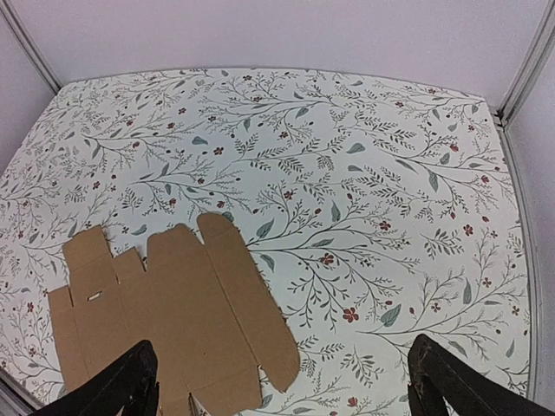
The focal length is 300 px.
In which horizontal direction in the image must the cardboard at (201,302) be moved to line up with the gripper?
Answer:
right
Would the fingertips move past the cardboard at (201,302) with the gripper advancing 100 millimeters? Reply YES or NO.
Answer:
NO.
